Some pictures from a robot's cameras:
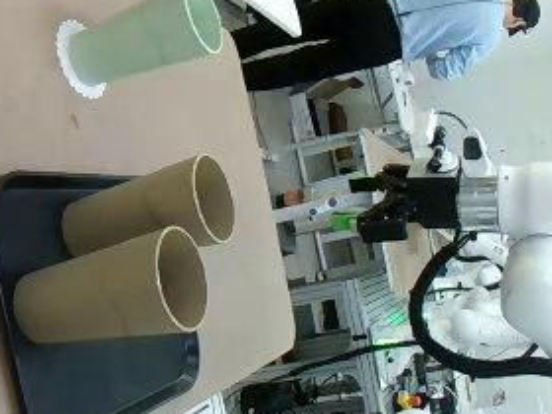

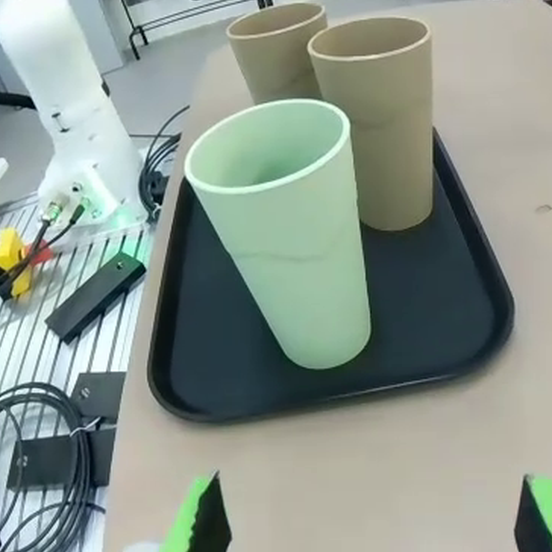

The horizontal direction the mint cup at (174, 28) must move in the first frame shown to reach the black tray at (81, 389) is left.
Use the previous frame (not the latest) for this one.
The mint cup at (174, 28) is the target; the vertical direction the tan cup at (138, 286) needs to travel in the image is up.
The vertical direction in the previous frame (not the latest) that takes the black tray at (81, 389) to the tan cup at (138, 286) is up.
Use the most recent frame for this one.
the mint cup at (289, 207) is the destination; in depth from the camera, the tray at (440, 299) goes closer
